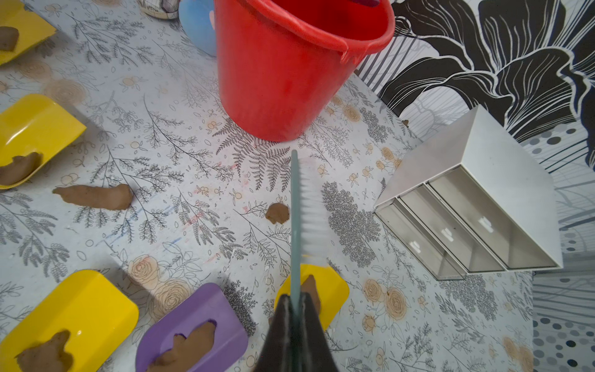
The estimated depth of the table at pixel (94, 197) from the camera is 21.3 cm.
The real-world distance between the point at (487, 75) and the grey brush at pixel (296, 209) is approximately 50.9 cm.
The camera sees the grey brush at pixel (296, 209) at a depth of 11.5 cm.
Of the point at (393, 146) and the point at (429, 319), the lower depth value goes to the point at (429, 319).
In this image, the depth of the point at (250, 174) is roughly 29.8 cm.
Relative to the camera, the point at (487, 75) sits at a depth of 39.8 cm.
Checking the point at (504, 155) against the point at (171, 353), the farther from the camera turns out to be the point at (504, 155).
